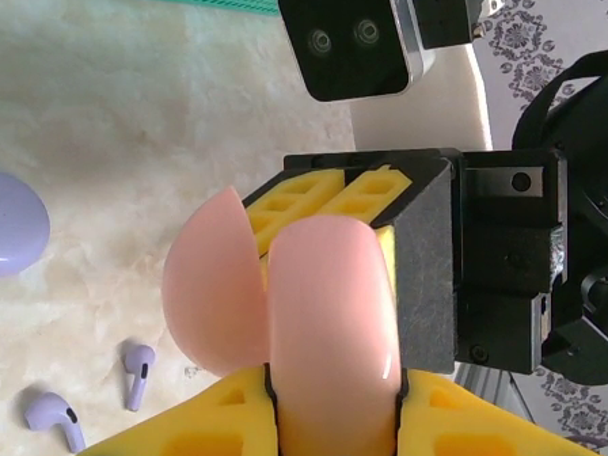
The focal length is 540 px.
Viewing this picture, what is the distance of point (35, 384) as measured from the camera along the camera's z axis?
24.8cm

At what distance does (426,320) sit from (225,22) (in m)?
0.432

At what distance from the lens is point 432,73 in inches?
6.98

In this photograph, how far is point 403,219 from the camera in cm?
12.4

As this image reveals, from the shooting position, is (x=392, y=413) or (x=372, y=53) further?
(x=372, y=53)

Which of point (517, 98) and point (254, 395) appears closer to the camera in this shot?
point (254, 395)

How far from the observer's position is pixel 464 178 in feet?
0.545

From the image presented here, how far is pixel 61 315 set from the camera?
10.62 inches

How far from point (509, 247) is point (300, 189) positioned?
6.6 cm

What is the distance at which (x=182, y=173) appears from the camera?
14.80 inches

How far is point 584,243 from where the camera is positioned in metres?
0.240

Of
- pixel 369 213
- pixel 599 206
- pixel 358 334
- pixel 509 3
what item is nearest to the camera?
pixel 358 334

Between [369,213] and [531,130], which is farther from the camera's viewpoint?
[531,130]

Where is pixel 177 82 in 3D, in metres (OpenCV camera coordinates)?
(-0.096, -0.110, 0.406)

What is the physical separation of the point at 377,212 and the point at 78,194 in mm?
225

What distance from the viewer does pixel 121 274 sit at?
1.004 feet

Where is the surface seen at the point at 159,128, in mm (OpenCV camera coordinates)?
(-99, -69, 373)

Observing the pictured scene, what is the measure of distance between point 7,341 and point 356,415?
8.69 inches

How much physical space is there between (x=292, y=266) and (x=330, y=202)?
0.216ft

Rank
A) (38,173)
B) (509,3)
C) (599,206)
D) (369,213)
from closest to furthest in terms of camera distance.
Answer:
(369,213) < (599,206) < (38,173) < (509,3)

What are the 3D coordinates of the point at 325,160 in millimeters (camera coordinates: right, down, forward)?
(8, -24, 192)

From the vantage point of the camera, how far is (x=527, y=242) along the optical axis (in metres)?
0.155

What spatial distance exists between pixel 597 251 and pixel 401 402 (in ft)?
0.650
